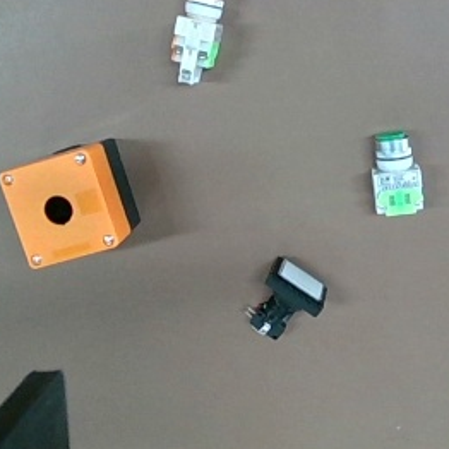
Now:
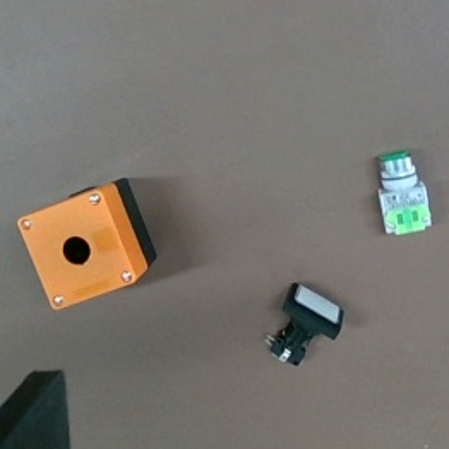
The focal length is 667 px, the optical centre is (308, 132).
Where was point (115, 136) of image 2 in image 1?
[105, 94]
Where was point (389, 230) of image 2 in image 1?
[380, 211]
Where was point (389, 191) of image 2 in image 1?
[383, 171]
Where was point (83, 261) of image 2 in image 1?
[64, 221]
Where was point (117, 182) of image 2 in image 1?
[104, 142]
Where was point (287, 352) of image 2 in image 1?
[266, 325]
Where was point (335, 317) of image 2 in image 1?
[317, 295]
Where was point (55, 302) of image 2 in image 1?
[34, 261]
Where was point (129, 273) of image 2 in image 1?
[111, 237]
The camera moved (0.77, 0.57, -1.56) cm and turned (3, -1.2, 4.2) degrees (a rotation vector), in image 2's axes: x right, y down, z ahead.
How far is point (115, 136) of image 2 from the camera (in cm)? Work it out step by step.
Match in image 1: (105, 94)
Lens distortion: small
Corrected for the turn = (105, 94) rotated by (-3, 1.2, -4.2) degrees = (119, 143)
Shift in y = 143 - 136 = 7 px, too small to triangulate
Estimated depth ≈ 55.5 cm
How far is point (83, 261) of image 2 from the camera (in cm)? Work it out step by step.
Match in image 1: (64, 221)
Lens distortion: small
Corrected for the turn = (64, 221) rotated by (-3, 1.2, -4.2) degrees = (86, 273)
Shift in y = 273 - 261 = 12 px
Pixels from centre = 273 - 132 = 141 px
Depth = (focal length · move down - pixels from centre · move ahead) / shift = (667 · 0.57 - 141 · (-1.56)) / 12 = (380.19 - (-219.96)) / 12 = 600.15 / 12 = 50.0 cm
